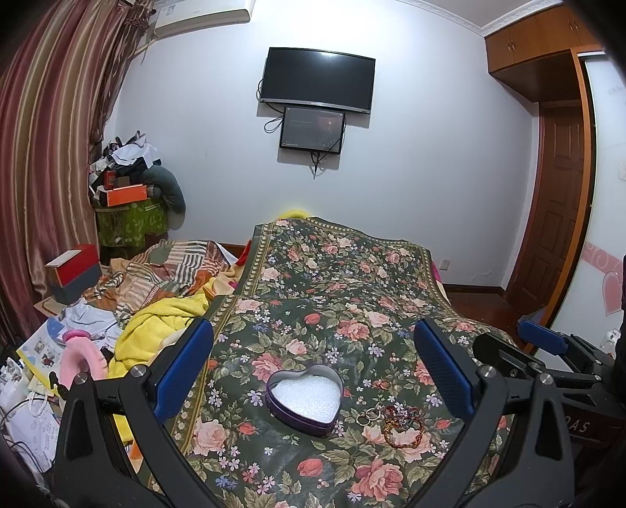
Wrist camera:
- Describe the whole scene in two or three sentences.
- A large surface draped in dark floral fabric fills the middle of a room, with an open heart-shaped container of white contents and some beaded jewellery on it. Clothes, blankets and boxes are piled on the left beside a striped curtain. A black screen hangs on the pale wall at the back, and a brown wooden door is on the right.
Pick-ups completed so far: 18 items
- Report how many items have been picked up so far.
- So far, 18 items have been picked up.
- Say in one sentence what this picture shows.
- A robot gripper's blue-padded jaws reach over a floral-covered surface holding an open heart-shaped container and some beaded jewellery in a cluttered room.
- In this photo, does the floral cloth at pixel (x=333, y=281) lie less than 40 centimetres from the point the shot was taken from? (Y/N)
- N
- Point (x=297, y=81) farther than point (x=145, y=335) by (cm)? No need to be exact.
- 89 centimetres
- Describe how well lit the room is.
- The room is evenly and fairly brightly lit, with the pale wall clearly visible.
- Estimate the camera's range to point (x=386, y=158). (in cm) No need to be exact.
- 152 centimetres
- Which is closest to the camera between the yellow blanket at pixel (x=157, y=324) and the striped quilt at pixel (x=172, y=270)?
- The yellow blanket
